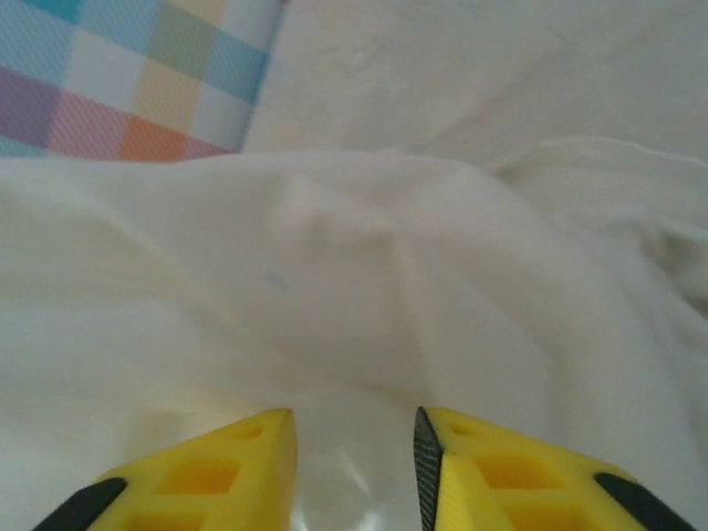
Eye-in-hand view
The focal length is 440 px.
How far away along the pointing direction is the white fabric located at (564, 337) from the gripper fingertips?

10.0 centimeters

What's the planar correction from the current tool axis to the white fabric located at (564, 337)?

10.0 centimeters right, 4.7 centimeters down

